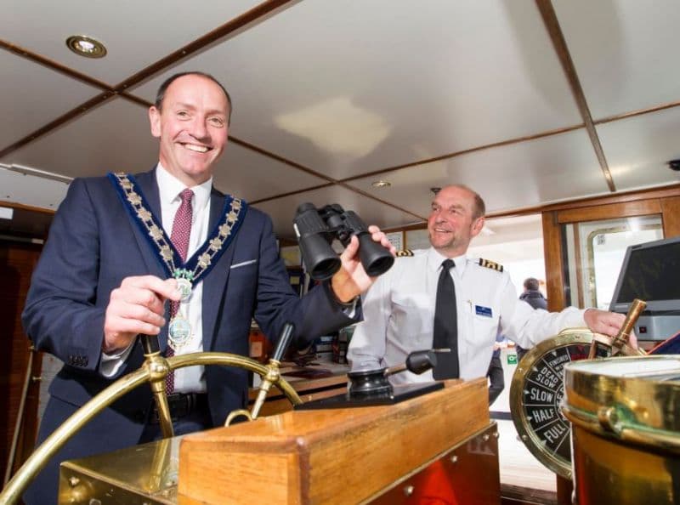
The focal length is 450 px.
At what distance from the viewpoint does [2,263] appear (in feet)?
12.0

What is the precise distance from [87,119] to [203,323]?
176cm

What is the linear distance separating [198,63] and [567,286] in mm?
3555

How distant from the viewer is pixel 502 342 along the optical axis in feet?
20.7

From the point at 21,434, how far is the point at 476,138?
4065mm

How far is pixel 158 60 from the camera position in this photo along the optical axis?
1.83m

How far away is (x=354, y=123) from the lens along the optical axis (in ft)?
7.90

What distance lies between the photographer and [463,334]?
2.61 metres

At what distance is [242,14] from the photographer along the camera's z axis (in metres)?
1.55

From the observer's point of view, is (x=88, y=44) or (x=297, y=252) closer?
(x=88, y=44)

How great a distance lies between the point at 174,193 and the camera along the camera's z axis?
1351mm

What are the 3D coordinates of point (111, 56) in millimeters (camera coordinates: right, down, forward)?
(-904, -776, 1797)

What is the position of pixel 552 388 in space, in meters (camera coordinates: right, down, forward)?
(0.62, 0.40, 1.32)

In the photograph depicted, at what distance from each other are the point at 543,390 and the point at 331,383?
2.89 metres

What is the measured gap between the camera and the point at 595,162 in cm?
304

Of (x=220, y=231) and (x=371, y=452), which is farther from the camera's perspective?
(x=220, y=231)

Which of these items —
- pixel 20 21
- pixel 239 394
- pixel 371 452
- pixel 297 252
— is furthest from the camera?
pixel 297 252

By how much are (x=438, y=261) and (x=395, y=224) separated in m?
2.19

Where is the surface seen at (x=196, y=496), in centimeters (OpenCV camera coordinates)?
(-14, 25, 46)

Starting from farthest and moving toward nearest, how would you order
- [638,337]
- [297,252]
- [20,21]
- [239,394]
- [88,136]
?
[297,252] > [88,136] > [638,337] > [20,21] > [239,394]

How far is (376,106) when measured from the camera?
222 cm

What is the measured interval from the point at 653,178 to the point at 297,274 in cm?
369

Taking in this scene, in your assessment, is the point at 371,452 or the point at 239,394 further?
the point at 239,394
